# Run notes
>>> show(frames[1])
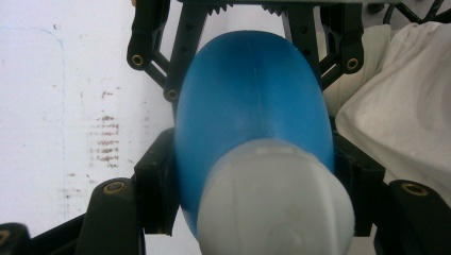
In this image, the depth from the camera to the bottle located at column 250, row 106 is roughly 64 mm.
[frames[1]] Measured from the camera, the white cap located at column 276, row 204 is 49 mm away.
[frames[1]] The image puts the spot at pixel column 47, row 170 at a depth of 321 mm.
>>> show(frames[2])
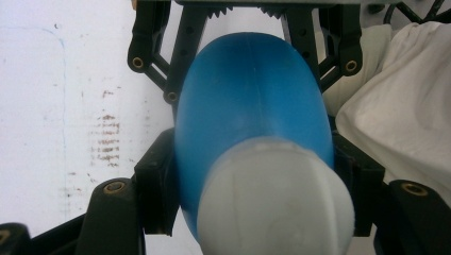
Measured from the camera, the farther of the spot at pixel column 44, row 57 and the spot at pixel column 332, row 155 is the spot at pixel column 44, row 57.
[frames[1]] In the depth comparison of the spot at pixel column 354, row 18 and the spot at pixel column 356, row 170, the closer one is the spot at pixel column 356, row 170.
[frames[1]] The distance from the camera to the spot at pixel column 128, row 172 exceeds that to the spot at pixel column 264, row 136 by 258 mm.
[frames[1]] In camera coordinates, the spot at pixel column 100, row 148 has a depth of 319 mm.
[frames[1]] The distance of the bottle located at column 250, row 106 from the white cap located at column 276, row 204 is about 27 mm.
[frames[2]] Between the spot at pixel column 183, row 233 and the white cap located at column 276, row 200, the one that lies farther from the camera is the spot at pixel column 183, row 233.
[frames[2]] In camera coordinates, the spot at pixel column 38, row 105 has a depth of 319 mm.
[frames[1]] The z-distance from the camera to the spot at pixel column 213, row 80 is 70 mm.
